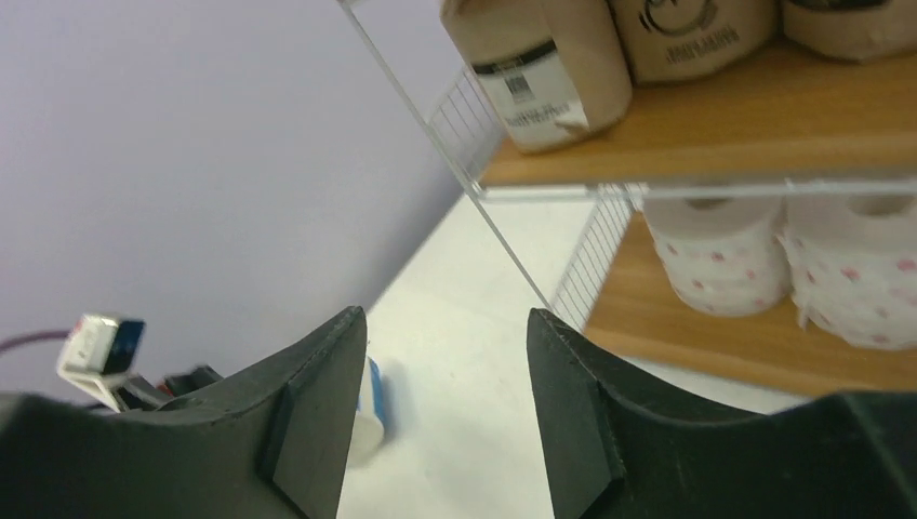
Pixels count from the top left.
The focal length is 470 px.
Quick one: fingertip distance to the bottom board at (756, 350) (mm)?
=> 379 mm
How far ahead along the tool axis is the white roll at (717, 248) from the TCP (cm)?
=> 16.5 cm
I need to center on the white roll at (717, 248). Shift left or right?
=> Right
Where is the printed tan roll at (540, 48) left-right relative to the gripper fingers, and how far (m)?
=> Right by 0.055 m
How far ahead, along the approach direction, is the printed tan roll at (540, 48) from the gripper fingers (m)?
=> 0.196 m
